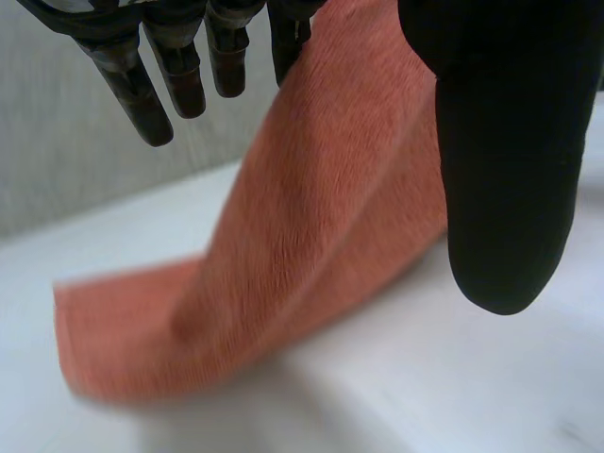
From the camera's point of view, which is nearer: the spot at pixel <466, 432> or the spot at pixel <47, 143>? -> Looking at the spot at pixel <466, 432> and the spot at pixel <47, 143>, the camera sits closer to the spot at pixel <466, 432>.
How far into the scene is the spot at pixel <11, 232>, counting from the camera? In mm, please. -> Along the camera's viewing axis, the spot at pixel <11, 232> is 586 mm out.
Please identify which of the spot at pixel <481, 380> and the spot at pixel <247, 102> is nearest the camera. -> Between the spot at pixel <481, 380> and the spot at pixel <247, 102>, the one closer to the camera is the spot at pixel <481, 380>.
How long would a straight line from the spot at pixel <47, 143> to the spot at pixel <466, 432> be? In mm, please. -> Measured point to point, the spot at pixel <47, 143> and the spot at pixel <466, 432> are 666 mm apart.
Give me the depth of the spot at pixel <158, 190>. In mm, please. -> Measured from the camera, the spot at pixel <158, 190> is 671 mm away.
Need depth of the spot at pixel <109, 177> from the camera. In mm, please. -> From the lens, the spot at pixel <109, 177> is about 635 mm away.
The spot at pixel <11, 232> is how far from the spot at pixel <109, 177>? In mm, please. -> The distance from the spot at pixel <109, 177> to the spot at pixel <11, 232> is 168 mm.
